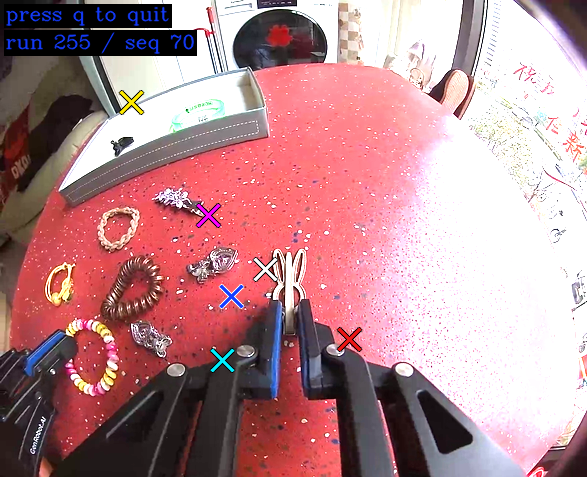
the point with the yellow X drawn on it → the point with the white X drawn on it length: 1.149 meters
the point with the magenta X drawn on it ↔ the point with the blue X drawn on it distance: 0.071 meters
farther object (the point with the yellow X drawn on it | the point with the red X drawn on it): the point with the yellow X drawn on it
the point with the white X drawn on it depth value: 0.145 meters
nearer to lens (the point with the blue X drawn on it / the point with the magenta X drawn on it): the point with the blue X drawn on it
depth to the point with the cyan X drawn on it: 0.068 meters
